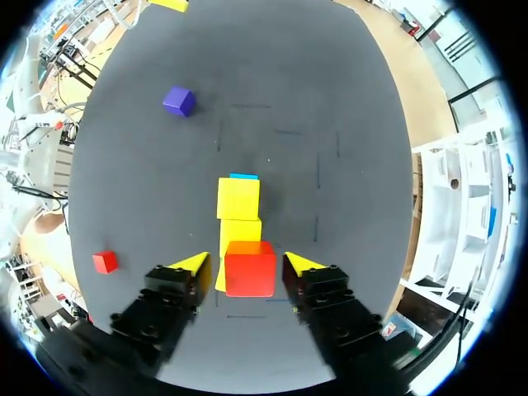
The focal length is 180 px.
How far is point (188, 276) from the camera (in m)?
0.07
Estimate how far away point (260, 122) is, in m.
0.22
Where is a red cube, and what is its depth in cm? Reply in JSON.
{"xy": [250, 261], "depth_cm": 9.2}
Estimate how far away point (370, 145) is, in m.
0.22
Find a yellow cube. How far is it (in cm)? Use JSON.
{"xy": [237, 193], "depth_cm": 12.6}
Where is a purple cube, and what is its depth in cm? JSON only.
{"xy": [178, 102], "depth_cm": 18.6}
